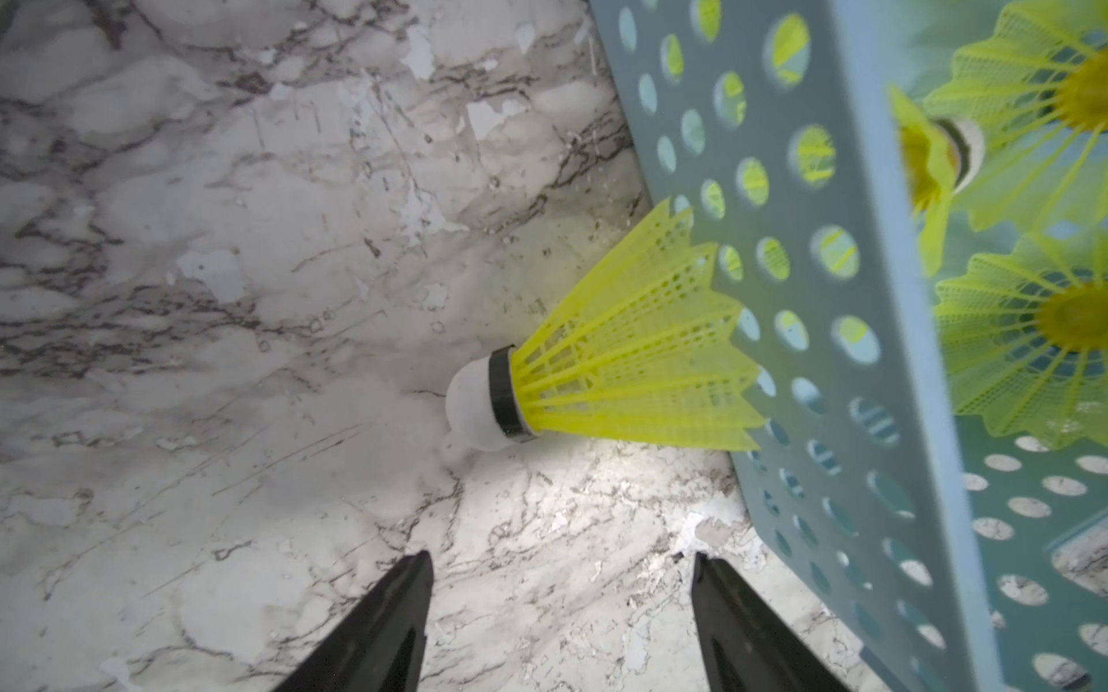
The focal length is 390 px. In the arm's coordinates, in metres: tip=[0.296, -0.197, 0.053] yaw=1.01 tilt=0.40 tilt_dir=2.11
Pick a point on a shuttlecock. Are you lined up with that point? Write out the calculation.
Shuttlecock: at (632, 368)
Spot straight below the gripper: (536, 492)
Gap right in the image ~ 0.021 m
Gap up in the image ~ 0.045 m
Image right, in the arm's axes = (cos(yaw), sin(yaw)) = (cos(1.01), sin(1.01)) = (0.532, 0.847)
Image up, in the arm's axes = (-sin(yaw), cos(yaw)) = (-0.847, 0.532)
Move = gap right * image right + gap up * image up = 0.021 * (0.532, 0.847) + 0.045 * (-0.847, 0.532) = (-0.027, 0.042) m
New position = tip + move = (0.296, -0.197) + (-0.027, 0.042) = (0.269, -0.155) m
Distance to move = sqrt((-0.027)**2 + 0.042**2) = 0.050 m
Lined up (within 0.02 m)? 0.050 >= 0.02, so no
